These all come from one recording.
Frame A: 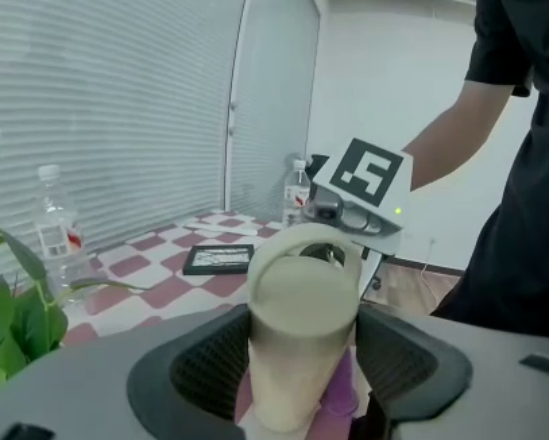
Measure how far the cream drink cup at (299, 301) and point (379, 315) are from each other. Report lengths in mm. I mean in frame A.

About 43 mm

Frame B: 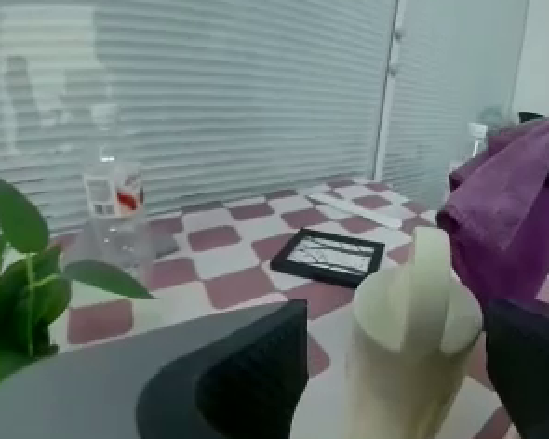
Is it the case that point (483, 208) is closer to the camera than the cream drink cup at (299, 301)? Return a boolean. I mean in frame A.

False

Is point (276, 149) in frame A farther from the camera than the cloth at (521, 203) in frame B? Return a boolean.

True

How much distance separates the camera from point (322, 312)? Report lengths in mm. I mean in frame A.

About 101 mm

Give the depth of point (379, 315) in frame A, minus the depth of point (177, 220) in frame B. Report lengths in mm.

-497 mm

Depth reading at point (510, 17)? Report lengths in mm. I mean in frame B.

About 812 mm

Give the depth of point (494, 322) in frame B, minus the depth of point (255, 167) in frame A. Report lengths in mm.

-1016 mm

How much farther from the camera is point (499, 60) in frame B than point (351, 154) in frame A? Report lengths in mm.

732 mm

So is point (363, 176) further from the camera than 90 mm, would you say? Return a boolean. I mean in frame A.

True

